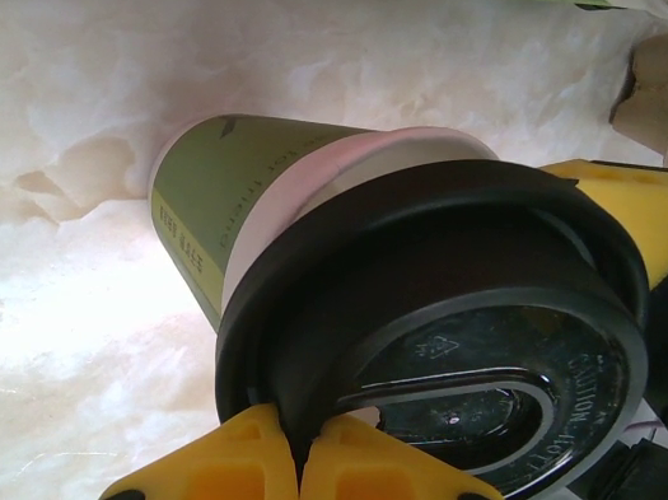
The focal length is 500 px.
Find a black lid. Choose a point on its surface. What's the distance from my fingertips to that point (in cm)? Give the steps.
Where the fingertips would meet: pixel (301, 437), depth ≈ 9.4 cm
Black lid: pixel (476, 283), depth ≈ 7.6 cm
Ahead = object depth - fingertip depth = 7.6 - 9.4 = -1.8 cm
Right of the fingertips ≈ 2.6 cm
Down from the fingertips ≈ -3.0 cm
Distance = √(ahead² + right² + down²) = √((-1.8)² + 2.6² + (-3.0)²) = 4.4 cm
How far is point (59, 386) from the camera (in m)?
0.20
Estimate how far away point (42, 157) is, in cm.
16.8
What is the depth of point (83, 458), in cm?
22.0
